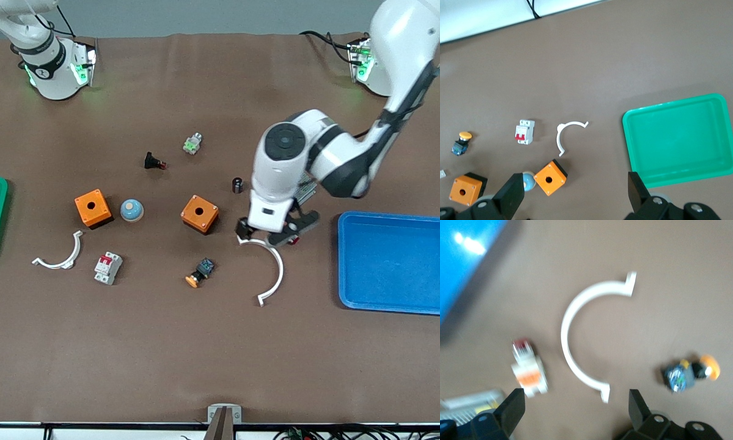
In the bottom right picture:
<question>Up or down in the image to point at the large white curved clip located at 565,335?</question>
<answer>up</answer>
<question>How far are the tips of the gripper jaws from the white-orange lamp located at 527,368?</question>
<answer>119 mm</answer>
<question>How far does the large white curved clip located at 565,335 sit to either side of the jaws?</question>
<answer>left by 24 mm</answer>
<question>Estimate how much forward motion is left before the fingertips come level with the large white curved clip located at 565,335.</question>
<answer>104 mm</answer>
